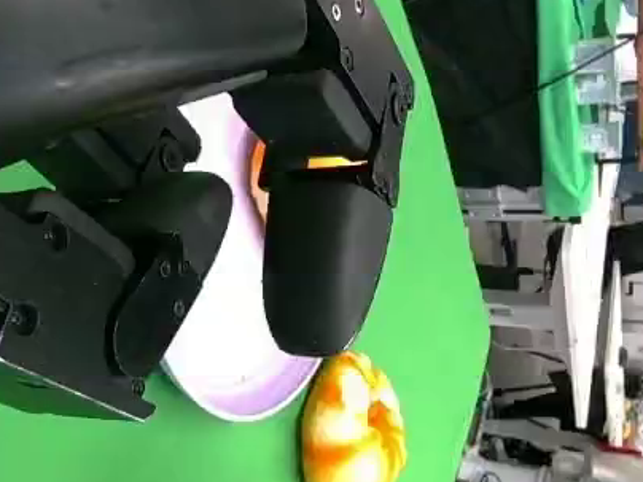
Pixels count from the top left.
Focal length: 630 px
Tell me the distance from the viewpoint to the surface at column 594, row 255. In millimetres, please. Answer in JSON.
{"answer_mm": 1517}
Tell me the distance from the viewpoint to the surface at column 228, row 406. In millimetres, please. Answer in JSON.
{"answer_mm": 317}
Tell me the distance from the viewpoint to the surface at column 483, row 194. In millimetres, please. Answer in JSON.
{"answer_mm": 1116}
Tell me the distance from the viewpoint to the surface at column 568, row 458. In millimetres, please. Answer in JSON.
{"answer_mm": 2762}
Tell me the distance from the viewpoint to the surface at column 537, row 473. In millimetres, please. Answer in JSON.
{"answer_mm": 2707}
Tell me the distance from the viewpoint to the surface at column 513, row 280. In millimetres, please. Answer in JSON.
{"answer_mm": 3426}
